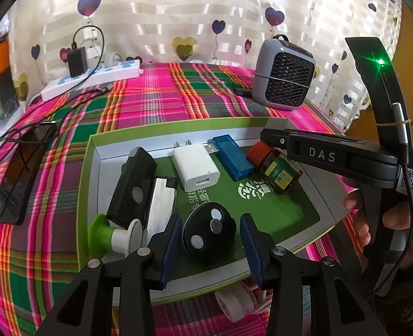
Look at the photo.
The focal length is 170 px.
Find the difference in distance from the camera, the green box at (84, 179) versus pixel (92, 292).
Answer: 6 cm
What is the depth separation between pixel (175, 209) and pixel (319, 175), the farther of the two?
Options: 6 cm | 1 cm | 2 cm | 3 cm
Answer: 3 cm
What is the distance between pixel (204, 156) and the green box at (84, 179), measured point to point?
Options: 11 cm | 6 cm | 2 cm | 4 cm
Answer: 11 cm
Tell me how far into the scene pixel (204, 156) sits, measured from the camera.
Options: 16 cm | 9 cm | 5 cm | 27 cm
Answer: 16 cm
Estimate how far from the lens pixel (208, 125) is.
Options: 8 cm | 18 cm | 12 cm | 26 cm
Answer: 18 cm
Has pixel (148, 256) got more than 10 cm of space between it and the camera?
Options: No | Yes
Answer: No
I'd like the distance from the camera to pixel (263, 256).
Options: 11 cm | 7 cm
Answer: 7 cm
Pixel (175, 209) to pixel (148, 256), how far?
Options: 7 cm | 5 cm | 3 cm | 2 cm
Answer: 7 cm
